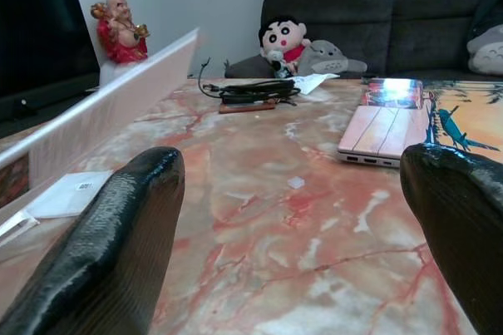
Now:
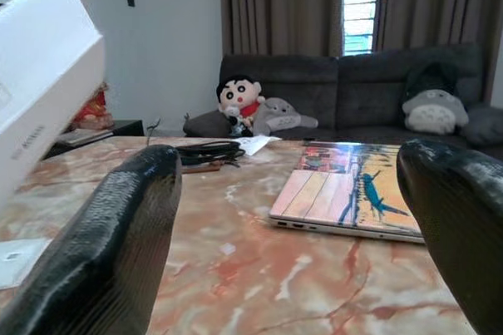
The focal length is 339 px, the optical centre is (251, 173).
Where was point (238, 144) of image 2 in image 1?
[292, 82]
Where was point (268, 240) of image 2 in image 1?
[339, 175]
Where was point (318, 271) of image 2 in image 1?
[397, 205]
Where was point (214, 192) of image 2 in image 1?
[273, 129]
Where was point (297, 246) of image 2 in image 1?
[371, 181]
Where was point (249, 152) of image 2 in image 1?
[305, 91]
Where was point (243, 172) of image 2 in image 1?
[300, 110]
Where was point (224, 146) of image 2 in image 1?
[276, 85]
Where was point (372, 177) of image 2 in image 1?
[449, 112]
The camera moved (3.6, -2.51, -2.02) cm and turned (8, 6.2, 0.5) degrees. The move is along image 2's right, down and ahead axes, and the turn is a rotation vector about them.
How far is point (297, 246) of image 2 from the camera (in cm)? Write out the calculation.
Same point in image 1: (371, 181)
Lens distortion: small
With the camera's turn undone = (371, 181) rotated by (-8, -6.2, -0.5) degrees = (333, 227)
Disparity in x = 333 - 297 = 36 px
Pixels from centre = 333 - 251 = 82 px
Depth = (focal length * move right - pixels from centre * move ahead) / disparity = (339 * 3.6 - 82 * (-2.02)) / 36 = (1220.4 - (-165.64)) / 36 = 1386.04 / 36 = 38.5 cm
